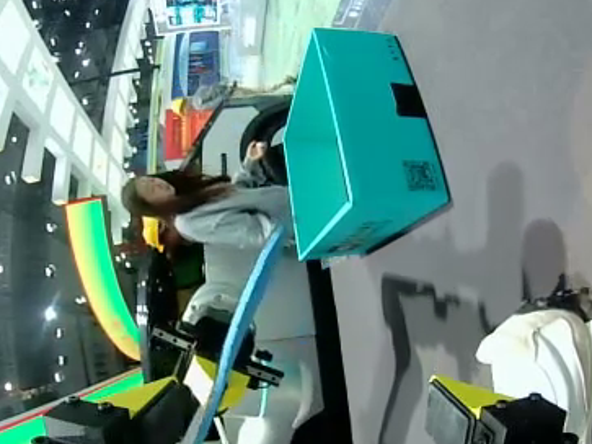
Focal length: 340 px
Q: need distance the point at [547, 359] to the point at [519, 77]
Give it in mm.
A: 263 millimetres
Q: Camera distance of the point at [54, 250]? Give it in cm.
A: 573.3 centimetres
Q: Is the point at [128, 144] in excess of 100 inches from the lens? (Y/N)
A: Y
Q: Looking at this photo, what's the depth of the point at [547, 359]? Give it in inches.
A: 6.6 inches
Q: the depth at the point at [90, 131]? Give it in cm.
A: 669.2 centimetres
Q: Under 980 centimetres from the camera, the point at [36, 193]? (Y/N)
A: Y
